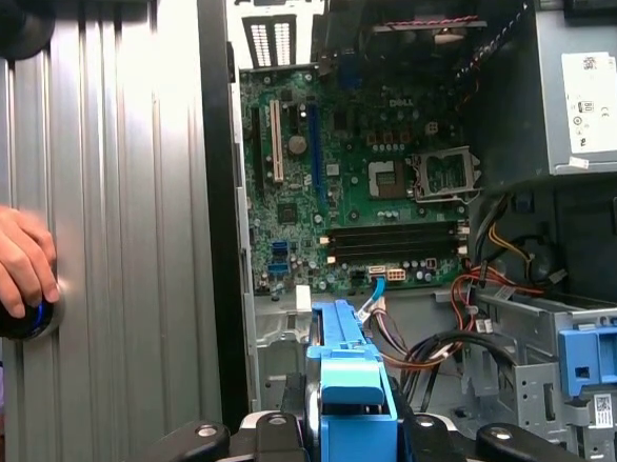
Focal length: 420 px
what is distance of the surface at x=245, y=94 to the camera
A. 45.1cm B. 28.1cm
A
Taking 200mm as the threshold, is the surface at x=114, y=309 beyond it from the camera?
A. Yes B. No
A
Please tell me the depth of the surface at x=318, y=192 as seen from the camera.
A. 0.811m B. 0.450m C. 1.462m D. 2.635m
B
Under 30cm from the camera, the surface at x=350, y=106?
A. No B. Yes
A
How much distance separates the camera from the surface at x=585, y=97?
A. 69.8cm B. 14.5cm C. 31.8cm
C
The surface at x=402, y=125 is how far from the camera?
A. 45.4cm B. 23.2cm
A
